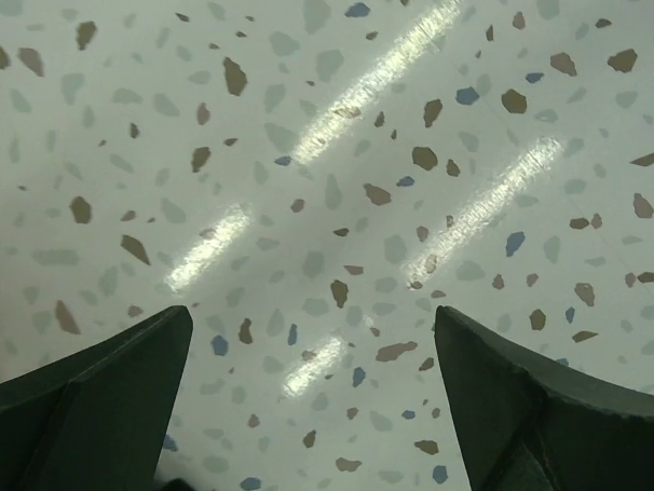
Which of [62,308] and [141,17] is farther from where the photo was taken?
[62,308]

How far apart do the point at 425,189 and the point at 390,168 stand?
0.094 feet

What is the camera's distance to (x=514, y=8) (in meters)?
0.272

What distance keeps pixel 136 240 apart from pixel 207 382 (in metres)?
0.115

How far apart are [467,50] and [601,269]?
0.598ft

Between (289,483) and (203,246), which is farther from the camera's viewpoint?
(289,483)

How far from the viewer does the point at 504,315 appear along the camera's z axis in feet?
0.996

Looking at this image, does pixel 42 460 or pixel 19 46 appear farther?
pixel 19 46

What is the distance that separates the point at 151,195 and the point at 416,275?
0.193m

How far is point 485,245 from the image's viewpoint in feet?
0.971

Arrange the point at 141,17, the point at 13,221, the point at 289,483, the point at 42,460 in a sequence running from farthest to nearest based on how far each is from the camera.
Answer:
the point at 289,483 > the point at 13,221 > the point at 141,17 > the point at 42,460

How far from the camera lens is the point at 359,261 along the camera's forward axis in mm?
298

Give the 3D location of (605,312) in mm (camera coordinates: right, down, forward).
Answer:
(205, 49, 303)

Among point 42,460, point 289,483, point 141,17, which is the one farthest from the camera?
point 289,483

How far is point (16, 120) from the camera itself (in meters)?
0.284

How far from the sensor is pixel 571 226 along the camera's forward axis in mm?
294

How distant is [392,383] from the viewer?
311mm

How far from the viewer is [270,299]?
0.990ft

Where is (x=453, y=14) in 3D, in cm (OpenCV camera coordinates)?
(8.3, -15.2, 27.3)

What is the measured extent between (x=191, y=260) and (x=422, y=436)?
21.7 cm

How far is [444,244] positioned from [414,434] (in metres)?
0.147

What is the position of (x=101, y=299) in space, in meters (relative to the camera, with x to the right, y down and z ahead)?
(-0.161, 0.039, 0.302)

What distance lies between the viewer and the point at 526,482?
0.261 ft
